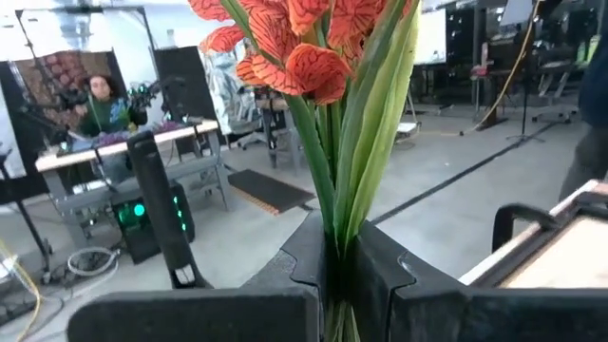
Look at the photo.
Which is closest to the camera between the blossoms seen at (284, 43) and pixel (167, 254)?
The blossoms seen at (284, 43)
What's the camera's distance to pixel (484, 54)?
407.2 cm
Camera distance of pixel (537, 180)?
266.5 cm
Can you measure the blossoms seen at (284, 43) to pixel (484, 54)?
489.8 cm
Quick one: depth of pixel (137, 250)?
222.0 cm
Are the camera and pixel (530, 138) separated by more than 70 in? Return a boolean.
True
